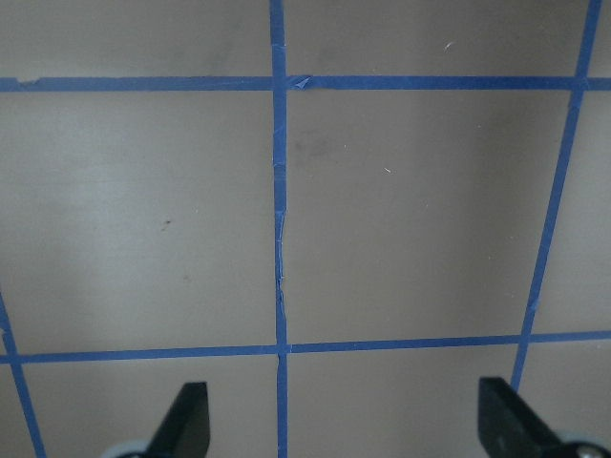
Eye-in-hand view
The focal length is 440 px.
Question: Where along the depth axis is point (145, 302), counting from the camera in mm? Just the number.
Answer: 389

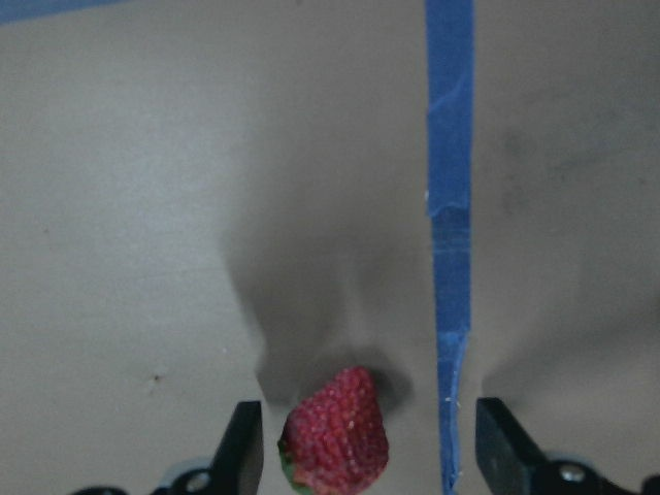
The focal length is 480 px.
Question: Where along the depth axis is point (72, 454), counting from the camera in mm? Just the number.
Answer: 171

